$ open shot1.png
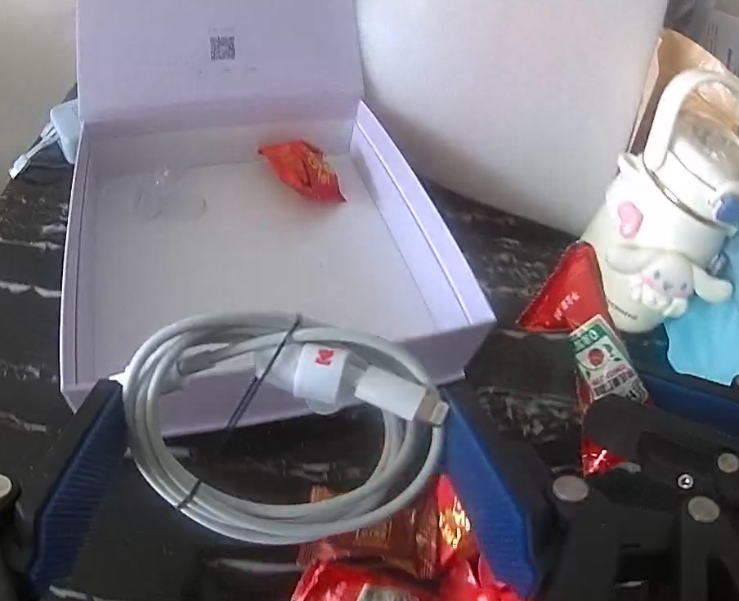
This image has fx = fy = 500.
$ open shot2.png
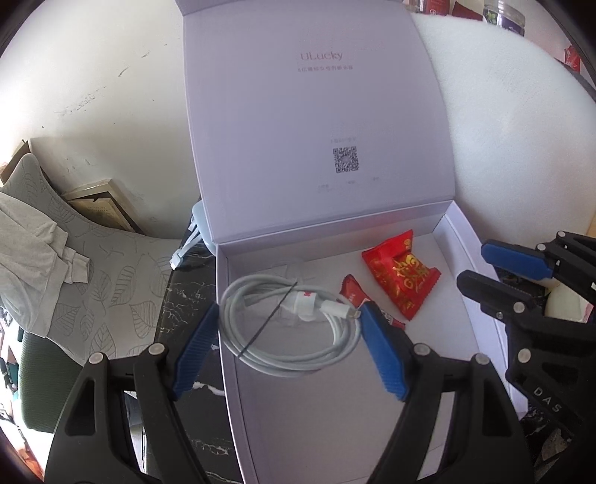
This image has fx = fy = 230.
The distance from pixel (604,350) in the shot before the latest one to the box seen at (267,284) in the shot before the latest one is 0.224 m.
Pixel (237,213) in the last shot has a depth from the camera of 0.166 m.
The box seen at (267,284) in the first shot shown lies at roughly 0.318 m from the camera.
